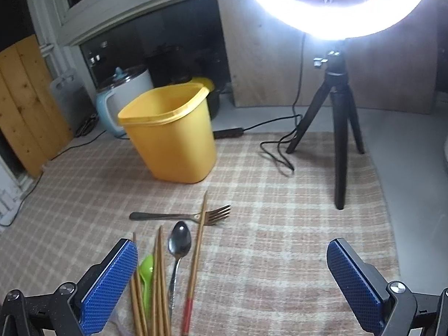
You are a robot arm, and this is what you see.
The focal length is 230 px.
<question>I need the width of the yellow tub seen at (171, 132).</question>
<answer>About 13cm</answer>
